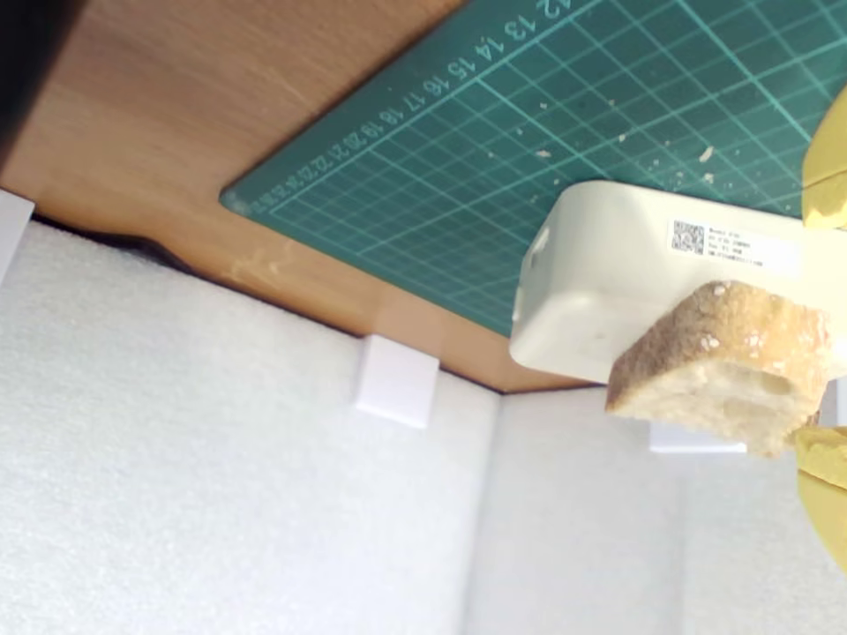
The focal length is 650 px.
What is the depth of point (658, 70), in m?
0.231
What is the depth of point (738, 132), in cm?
25.4
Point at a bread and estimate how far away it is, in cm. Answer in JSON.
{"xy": [691, 364], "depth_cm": 25.0}
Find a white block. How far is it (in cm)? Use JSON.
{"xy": [396, 369], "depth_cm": 60.4}
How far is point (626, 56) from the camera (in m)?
0.228
